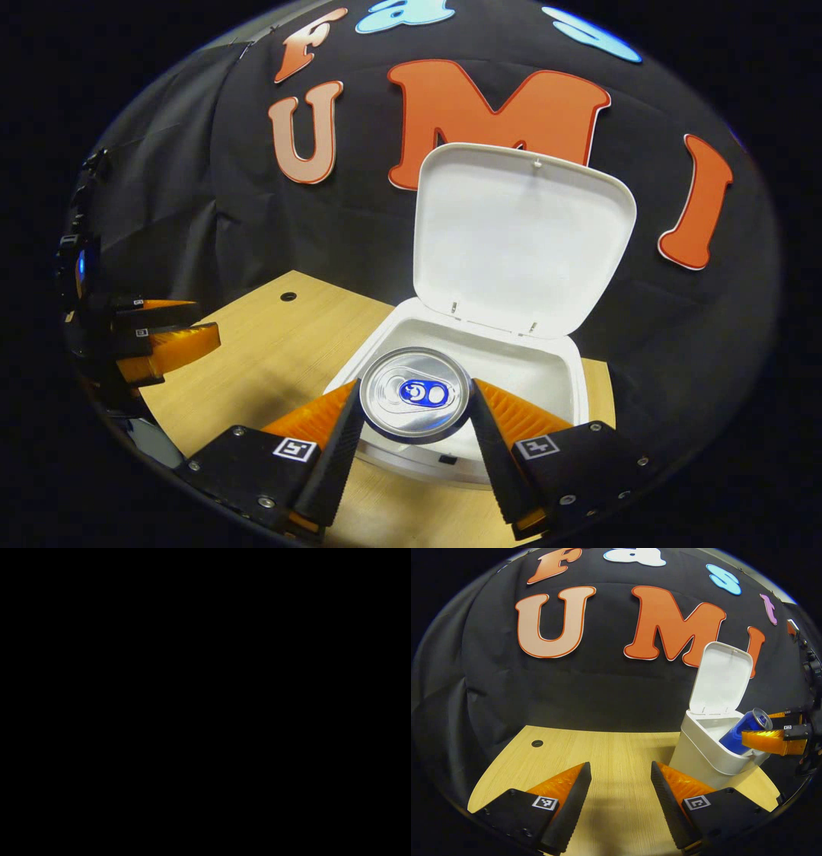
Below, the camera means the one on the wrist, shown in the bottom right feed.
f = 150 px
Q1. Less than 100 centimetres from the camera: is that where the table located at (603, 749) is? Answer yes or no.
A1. yes

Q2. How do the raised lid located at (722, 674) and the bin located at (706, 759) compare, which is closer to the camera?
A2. bin

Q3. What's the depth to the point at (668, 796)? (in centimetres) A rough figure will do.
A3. 8

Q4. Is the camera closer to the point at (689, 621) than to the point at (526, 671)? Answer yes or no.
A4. yes

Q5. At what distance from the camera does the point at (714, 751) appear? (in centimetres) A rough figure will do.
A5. 19

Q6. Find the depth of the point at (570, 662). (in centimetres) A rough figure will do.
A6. 46

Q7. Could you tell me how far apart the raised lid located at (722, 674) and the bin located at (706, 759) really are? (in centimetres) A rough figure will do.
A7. 23

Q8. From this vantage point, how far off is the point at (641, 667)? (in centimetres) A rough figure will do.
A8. 49

